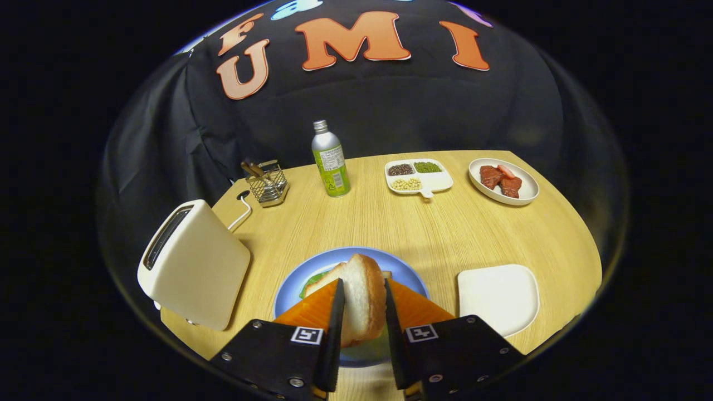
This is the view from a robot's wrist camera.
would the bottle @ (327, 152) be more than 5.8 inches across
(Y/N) N
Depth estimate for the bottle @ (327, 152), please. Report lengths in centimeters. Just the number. 35.8
